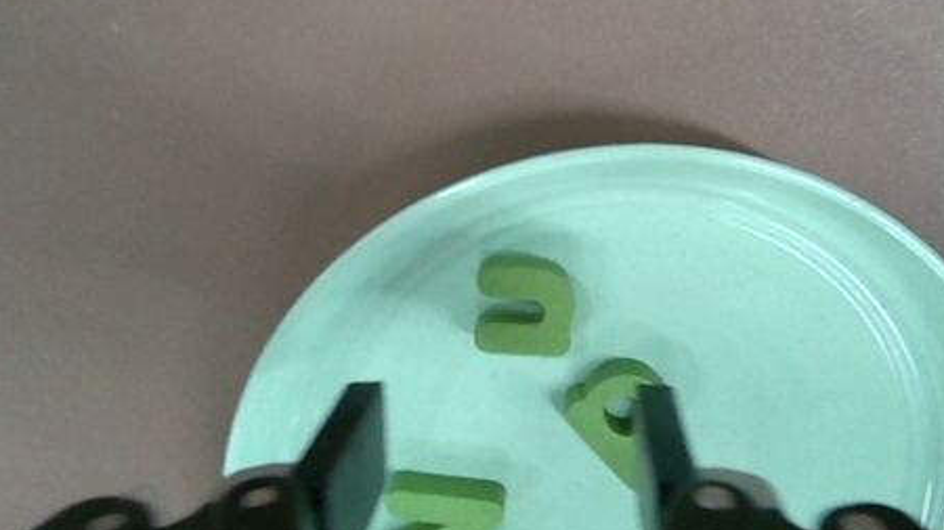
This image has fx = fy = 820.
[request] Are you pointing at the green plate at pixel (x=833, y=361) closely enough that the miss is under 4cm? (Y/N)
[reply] N
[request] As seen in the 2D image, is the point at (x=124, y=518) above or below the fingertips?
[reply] In the 2D image, the point at (x=124, y=518) is below the fingertips.
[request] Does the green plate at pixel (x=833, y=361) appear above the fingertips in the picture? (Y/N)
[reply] Y.
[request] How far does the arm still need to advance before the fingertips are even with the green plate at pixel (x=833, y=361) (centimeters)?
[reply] Around 4.7cm to go.
